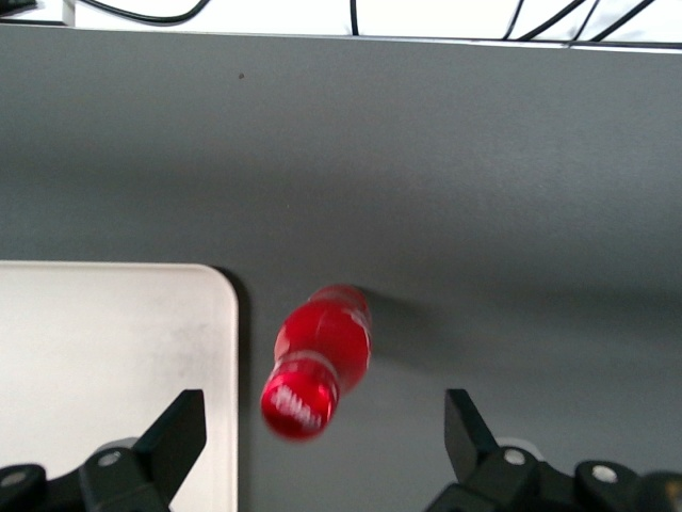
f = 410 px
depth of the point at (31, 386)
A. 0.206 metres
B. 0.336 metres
B.
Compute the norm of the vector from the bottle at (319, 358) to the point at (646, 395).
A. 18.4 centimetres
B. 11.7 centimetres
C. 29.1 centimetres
C.
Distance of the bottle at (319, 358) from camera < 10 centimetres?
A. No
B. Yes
A.
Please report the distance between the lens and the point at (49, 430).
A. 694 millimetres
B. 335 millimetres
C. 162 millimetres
B.
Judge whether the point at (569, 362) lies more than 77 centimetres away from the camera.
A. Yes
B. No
B.
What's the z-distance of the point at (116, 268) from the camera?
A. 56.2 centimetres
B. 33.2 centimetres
B.
